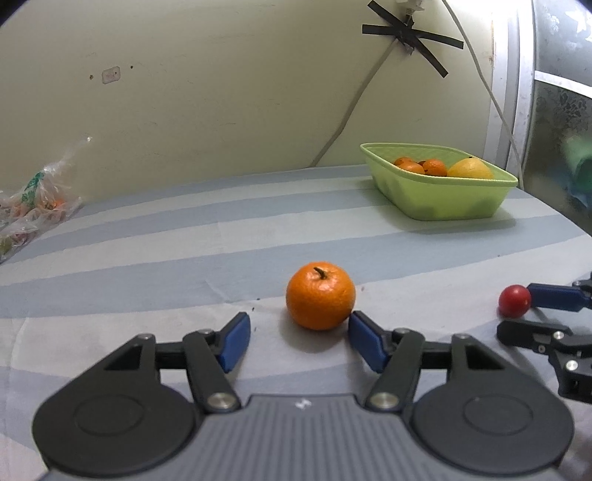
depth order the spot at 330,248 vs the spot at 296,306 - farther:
The spot at 330,248
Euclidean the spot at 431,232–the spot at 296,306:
6.9 inches
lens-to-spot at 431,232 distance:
10.1 inches
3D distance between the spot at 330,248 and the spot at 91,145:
17.3 inches
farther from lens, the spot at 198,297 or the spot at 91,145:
The spot at 91,145
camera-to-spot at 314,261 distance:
8.8 inches
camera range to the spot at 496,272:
7.8 inches
